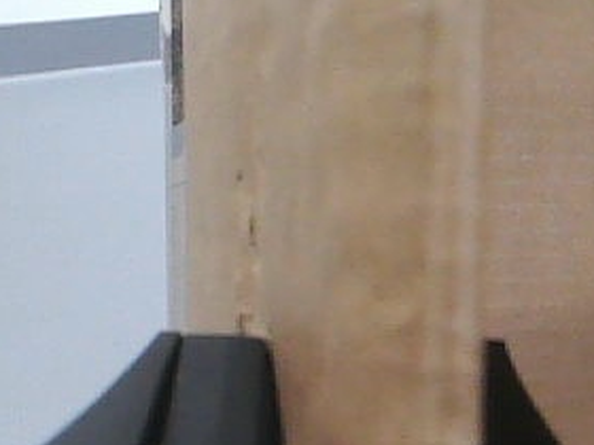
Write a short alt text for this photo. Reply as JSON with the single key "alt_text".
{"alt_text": "Blurry close-up of a tan, wood-coloured surface with dark gripper fingers at the bottom and a pale bluish-grey area on the left."}
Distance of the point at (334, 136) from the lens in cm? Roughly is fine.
9 cm
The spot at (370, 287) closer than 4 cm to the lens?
no
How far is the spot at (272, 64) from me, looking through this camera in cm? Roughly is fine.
11 cm
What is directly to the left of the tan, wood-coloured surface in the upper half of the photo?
A pale bluish-grey surface
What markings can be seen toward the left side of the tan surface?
There are a few small dark specks and chips running in a rough vertical line.
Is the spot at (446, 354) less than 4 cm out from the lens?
no
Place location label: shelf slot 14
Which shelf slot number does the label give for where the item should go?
The label says the item should go in shelf slot 14.
